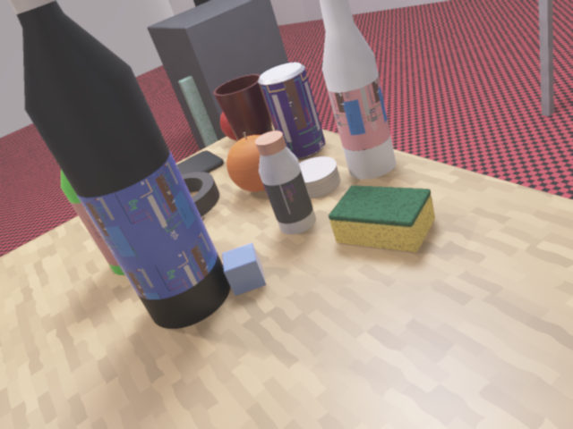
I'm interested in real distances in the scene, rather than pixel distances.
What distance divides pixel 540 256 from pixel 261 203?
0.33 meters

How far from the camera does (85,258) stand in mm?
653

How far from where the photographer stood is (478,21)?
10.338ft

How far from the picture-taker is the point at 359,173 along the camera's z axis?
0.61 meters

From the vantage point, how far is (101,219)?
0.42 m

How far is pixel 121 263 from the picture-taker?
1.471 feet

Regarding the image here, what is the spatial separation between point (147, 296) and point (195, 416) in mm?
126

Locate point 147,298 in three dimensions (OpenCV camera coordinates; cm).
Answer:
(-13.1, 7.9, 46.6)

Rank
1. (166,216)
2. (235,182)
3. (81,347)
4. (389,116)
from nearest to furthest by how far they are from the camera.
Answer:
(166,216), (81,347), (235,182), (389,116)

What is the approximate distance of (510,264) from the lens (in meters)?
0.42

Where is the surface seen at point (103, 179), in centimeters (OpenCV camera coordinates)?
(-14.5, -2.8, 39.2)

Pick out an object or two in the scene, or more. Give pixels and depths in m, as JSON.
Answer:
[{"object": "cylinder", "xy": [320, 176], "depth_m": 0.599}, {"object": "sponge", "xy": [383, 217], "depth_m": 0.468}]

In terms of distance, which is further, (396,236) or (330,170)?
(330,170)

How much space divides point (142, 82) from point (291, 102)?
4.27m

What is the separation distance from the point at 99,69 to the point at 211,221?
29.5cm

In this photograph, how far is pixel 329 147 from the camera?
2.344 ft

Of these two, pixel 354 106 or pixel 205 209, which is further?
pixel 205 209

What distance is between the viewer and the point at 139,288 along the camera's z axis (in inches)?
18.11
